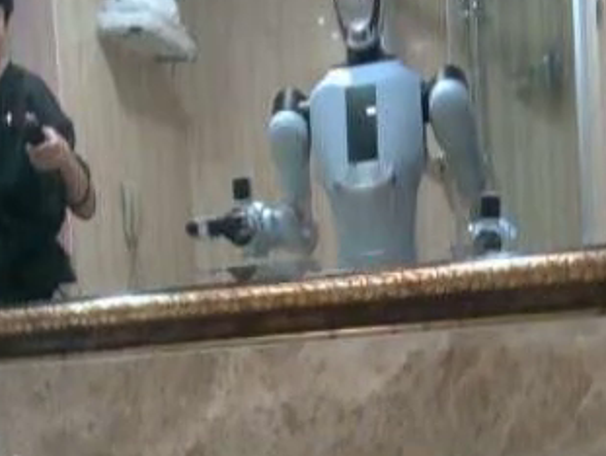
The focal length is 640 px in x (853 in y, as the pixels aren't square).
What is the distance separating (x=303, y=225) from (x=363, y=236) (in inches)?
7.44

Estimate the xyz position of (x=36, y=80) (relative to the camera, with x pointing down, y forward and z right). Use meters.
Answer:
(-0.308, 1.922, -0.750)

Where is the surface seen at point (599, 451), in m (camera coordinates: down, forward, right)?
(0.180, 0.638, 0.319)

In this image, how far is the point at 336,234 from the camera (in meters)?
1.580

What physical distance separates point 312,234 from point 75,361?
0.872 m

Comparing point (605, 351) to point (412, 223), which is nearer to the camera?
point (605, 351)

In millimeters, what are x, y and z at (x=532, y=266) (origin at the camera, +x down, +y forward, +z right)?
(29, 638, 240)

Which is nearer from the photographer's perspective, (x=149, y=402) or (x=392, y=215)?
(x=149, y=402)

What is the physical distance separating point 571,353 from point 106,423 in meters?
0.561

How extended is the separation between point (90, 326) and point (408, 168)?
0.875 metres

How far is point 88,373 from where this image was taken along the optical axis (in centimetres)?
81.2

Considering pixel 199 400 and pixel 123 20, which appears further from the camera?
pixel 123 20

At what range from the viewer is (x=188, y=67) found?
10.020 ft

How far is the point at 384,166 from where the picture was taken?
1475mm

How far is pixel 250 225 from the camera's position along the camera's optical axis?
1.400 metres

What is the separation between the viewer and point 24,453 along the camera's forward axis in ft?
2.754

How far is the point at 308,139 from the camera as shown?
62.69 inches

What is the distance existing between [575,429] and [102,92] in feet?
7.395

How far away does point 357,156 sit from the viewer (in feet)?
4.878

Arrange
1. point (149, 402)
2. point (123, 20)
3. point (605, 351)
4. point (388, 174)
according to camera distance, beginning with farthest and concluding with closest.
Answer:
point (123, 20)
point (388, 174)
point (149, 402)
point (605, 351)

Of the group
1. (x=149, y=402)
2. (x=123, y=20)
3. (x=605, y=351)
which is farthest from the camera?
(x=123, y=20)

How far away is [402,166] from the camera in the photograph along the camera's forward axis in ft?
4.868

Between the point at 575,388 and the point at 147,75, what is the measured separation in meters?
2.475
